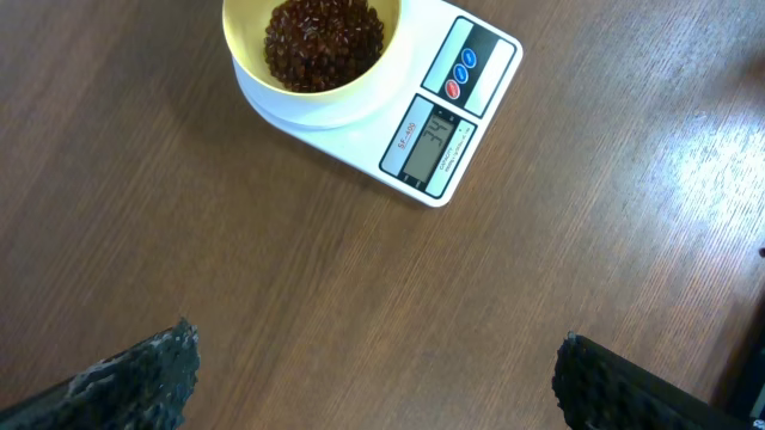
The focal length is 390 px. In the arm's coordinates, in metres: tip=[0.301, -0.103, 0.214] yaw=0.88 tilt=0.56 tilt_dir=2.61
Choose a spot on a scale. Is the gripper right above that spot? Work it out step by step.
Scale: at (404, 129)
Going straight down, the gripper lands at: (408, 284)
Offset right in the picture: about -0.004 m
Offset up in the picture: about 0.123 m
Picture right, in the arm's axes = (cos(yaw), sin(yaw)) = (cos(0.88), sin(0.88)) = (0.637, 0.771)
Picture up, in the arm's axes = (-sin(yaw), cos(yaw)) = (-0.771, 0.637)
Move = offset right * picture right + offset up * picture up = -0.004 * (0.637, 0.771) + 0.123 * (-0.771, 0.637) = (-0.097, 0.075) m
New position = tip + move = (0.301, -0.103) + (-0.097, 0.075) = (0.204, -0.028) m
Length of the move = sqrt((-0.097)^2 + 0.075^2) = 0.123 m
Lined up (within 0.02 m)? 0.123 >= 0.02, so no
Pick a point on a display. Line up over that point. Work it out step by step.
Display: at (434, 137)
Going straight down, the gripper lands at: (408, 284)
Offset right in the picture: about 0.020 m
Offset up in the picture: about 0.116 m
Picture right, in the arm's axes = (cos(yaw), sin(yaw)) = (cos(0.88), sin(0.88)) = (0.637, 0.771)
Picture up, in the arm's axes = (-sin(yaw), cos(yaw)) = (-0.771, 0.637)
Move = offset right * picture right + offset up * picture up = 0.020 * (0.637, 0.771) + 0.116 * (-0.771, 0.637) = (-0.077, 0.089) m
New position = tip + move = (0.301, -0.103) + (-0.077, 0.089) = (0.224, -0.014) m
Length of the move = sqrt((-0.077)^2 + 0.089^2) = 0.118 m
Lined up already (within 0.02 m)? 0.118 >= 0.02, so no
